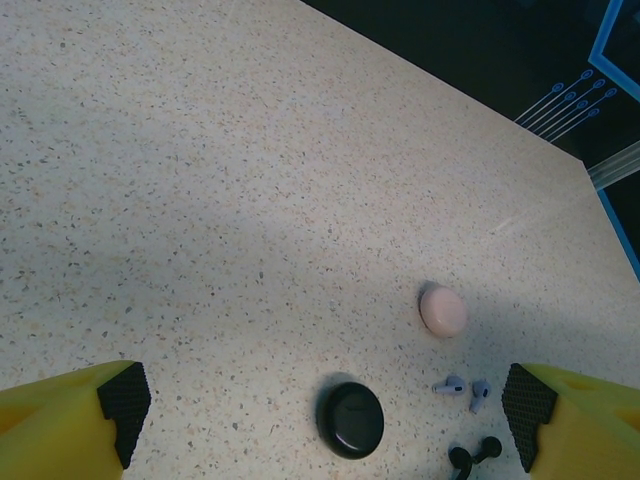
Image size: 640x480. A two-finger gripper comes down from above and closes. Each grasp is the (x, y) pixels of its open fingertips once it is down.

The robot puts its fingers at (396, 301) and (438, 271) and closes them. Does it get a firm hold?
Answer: No

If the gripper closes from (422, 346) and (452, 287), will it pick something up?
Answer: Yes

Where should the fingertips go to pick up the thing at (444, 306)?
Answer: [[421, 280], [453, 348]]

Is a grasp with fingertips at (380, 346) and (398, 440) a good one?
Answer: No

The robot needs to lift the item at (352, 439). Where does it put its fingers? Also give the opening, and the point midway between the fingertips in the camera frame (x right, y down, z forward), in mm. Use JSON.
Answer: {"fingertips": [[336, 369], [353, 476]], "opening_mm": 70, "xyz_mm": [17, 127, 273]}

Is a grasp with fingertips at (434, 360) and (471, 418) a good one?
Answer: Yes

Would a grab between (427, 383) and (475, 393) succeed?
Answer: No

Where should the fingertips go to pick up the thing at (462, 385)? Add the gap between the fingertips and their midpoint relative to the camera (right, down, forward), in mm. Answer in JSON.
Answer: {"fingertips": [[438, 365], [467, 412]], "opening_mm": 47, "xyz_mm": [117, 131, 340]}

